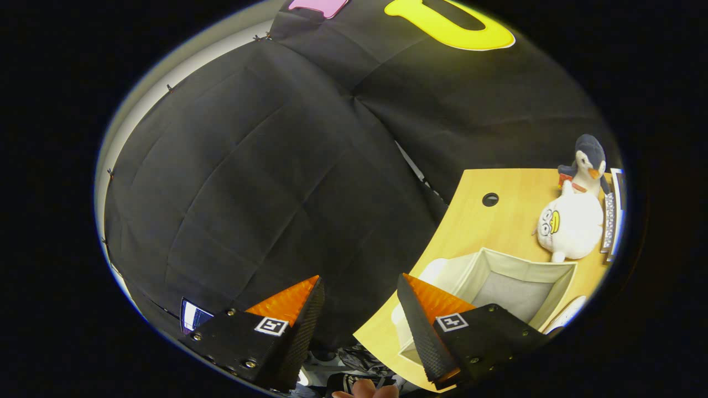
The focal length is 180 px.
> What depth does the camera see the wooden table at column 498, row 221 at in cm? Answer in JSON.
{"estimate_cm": 40.7}
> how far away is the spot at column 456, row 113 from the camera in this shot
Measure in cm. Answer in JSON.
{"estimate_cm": 49.6}
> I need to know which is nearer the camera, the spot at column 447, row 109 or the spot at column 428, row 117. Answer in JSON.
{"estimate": "spot at column 447, row 109"}
